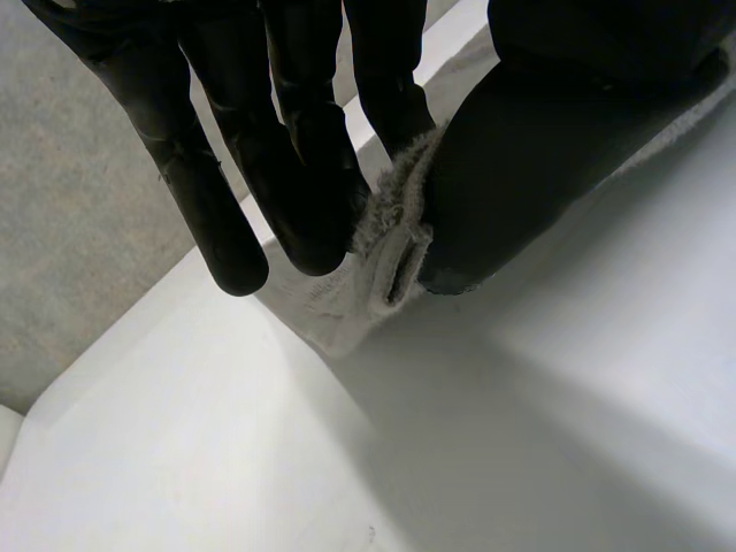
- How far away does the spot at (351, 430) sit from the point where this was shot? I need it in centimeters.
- Approx. 21.7 centimeters.
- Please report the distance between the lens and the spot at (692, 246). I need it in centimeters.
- Approx. 17.9 centimeters.
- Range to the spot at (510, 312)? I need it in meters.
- Approx. 0.210 meters.
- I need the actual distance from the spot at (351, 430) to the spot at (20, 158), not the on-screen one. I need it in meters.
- Approx. 0.573 meters.
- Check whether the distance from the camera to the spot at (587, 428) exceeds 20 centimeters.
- No.
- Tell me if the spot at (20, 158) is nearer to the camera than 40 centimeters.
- No.
